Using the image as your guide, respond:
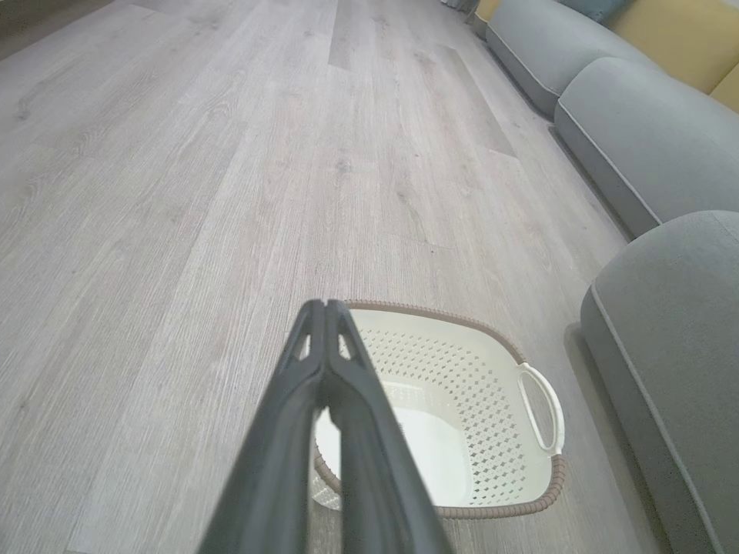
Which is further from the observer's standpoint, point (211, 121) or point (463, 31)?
point (463, 31)

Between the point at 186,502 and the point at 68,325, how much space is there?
0.297 m

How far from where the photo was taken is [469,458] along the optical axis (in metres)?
0.557

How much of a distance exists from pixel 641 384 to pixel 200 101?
1157mm

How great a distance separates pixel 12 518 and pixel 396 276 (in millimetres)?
659

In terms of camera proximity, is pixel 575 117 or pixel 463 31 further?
pixel 463 31

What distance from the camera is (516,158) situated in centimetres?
142.4

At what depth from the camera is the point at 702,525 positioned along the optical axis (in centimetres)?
50.5

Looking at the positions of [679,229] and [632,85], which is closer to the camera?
[679,229]

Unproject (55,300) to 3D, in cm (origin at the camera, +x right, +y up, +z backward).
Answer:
(-46.1, -3.5, -50.3)

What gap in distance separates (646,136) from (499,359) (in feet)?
3.747

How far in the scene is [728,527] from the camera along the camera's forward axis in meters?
0.477

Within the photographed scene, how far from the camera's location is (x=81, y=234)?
0.588 meters

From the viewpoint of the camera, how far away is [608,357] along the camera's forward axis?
27.79 inches

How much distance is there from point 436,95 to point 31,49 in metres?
1.406

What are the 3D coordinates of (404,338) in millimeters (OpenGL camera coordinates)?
(48, -87, -540)

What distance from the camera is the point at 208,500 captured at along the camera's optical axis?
425 millimetres

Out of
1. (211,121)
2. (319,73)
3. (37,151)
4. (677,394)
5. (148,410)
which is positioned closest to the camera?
(148,410)

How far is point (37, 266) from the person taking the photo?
52.5cm

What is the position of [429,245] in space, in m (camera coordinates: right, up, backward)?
(0.135, 0.074, -0.885)

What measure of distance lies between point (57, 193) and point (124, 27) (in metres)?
0.868

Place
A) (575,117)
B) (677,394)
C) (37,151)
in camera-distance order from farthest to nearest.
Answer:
(575,117) → (37,151) → (677,394)

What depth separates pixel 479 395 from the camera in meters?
0.567
